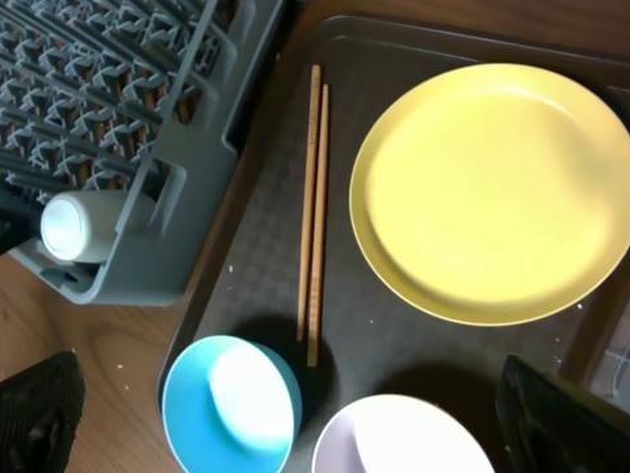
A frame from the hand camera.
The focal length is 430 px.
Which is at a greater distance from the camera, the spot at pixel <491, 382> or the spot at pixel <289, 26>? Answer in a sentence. Between the spot at pixel <491, 382> and the spot at pixel <289, 26>, the greater distance from the camera belongs to the spot at pixel <289, 26>.
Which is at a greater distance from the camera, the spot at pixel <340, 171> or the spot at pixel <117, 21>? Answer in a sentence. Between the spot at pixel <340, 171> and the spot at pixel <117, 21>, the greater distance from the camera belongs to the spot at pixel <117, 21>.
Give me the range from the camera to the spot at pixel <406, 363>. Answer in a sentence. The range from the camera to the spot at pixel <406, 363> is 329 mm.
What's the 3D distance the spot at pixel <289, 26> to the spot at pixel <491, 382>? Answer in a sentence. The vector from the spot at pixel <289, 26> to the spot at pixel <491, 382> has a length of 343 mm.
